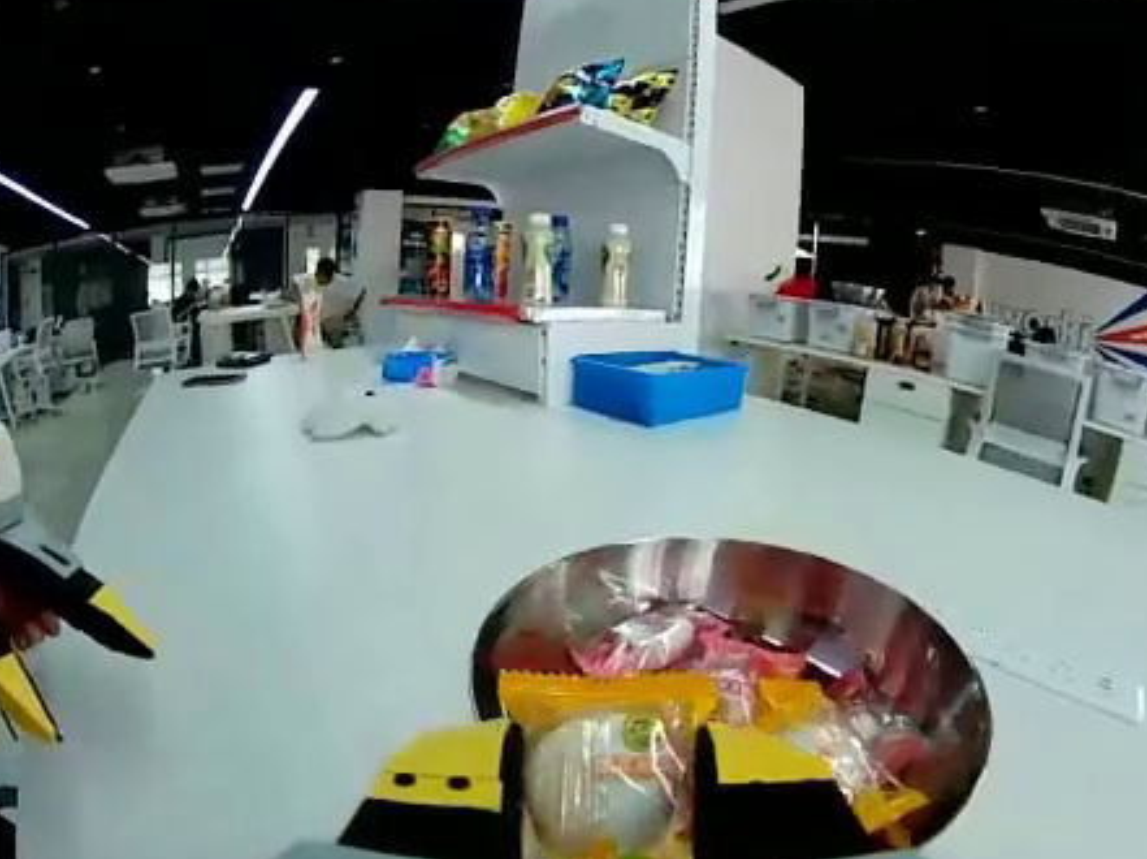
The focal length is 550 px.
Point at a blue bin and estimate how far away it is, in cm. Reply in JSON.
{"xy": [656, 383], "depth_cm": 83.8}
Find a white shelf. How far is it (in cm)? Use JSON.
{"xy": [589, 152], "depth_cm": 100.0}
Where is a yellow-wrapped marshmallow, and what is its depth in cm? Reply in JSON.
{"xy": [607, 813], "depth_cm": 8.9}
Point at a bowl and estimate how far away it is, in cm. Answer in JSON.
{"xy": [526, 610], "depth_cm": 23.1}
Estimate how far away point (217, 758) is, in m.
0.198
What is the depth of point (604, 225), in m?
1.151
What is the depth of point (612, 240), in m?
1.067
